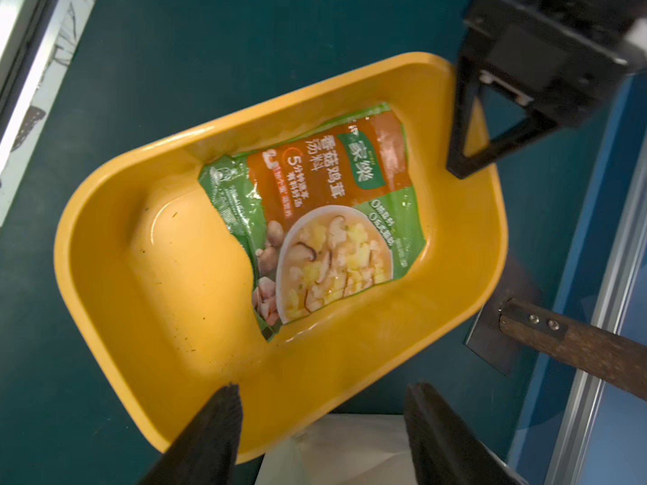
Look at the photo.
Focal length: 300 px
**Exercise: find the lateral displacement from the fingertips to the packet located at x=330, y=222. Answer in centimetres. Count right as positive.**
0.8

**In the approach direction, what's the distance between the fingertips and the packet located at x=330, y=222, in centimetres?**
14.8

